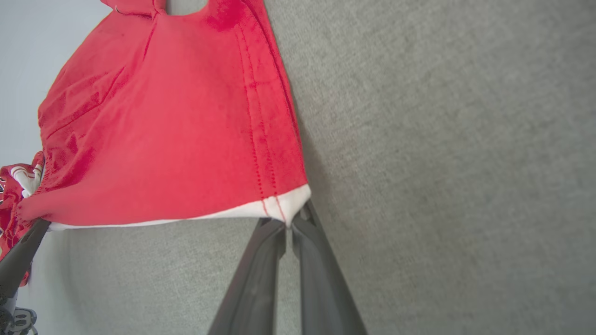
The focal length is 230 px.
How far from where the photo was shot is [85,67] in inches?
8.84

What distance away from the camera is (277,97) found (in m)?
0.113

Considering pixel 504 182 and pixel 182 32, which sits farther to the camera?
pixel 182 32

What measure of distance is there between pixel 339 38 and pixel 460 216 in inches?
3.46

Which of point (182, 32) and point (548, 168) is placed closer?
point (548, 168)

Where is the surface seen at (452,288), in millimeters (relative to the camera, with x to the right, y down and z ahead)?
(56, 44, 80)

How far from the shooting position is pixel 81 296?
226 mm

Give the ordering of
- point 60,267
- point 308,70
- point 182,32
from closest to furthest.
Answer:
point 308,70
point 182,32
point 60,267

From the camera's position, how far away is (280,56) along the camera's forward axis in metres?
0.116

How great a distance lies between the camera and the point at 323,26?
107 mm

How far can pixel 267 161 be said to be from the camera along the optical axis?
11.0 centimetres

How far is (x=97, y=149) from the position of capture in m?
0.196

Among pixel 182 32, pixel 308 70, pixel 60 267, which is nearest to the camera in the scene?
pixel 308 70

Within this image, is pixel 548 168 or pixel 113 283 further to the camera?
pixel 113 283

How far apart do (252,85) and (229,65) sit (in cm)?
2.2

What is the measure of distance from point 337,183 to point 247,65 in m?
0.080

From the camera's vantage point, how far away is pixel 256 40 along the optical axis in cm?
12.2

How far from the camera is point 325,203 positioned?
10.2 centimetres

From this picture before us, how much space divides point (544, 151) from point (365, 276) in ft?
0.247

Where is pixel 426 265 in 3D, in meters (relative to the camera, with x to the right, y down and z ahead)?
(0.049, 0.037, 0.084)

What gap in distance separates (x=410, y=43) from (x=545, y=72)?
4.4cm

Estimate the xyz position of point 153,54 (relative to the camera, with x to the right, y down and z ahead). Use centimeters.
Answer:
(-10.4, -8.2, 16.4)
